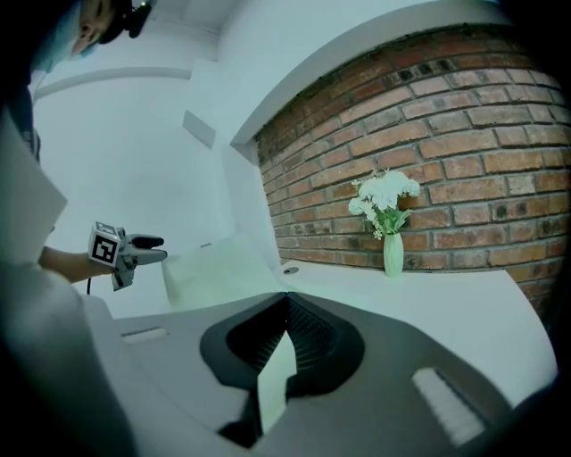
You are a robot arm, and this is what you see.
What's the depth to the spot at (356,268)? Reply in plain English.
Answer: In this image, the depth of the spot at (356,268) is roughly 43.0 centimetres.
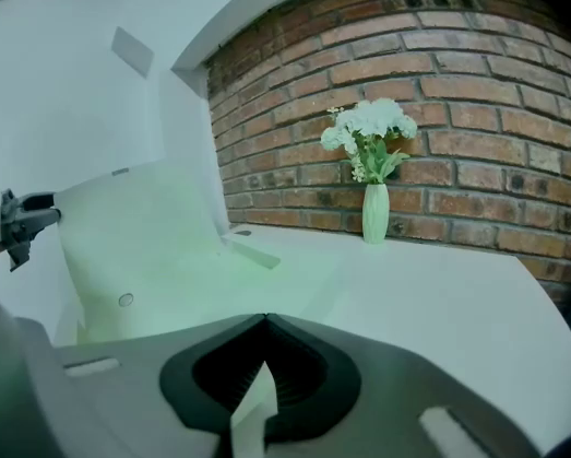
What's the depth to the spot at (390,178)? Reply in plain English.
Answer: In this image, the depth of the spot at (390,178) is roughly 32.1 centimetres.
